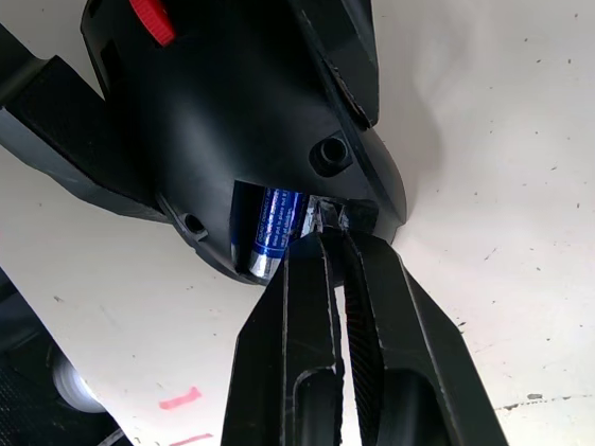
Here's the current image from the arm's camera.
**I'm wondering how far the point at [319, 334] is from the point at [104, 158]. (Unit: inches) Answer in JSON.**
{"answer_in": 2.7}

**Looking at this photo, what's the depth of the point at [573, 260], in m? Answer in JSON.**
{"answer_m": 0.122}

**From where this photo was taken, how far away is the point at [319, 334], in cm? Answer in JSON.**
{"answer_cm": 6.3}

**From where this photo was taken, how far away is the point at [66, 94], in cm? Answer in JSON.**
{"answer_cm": 9.0}

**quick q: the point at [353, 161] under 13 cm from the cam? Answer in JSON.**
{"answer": true}

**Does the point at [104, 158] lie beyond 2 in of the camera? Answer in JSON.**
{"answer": true}

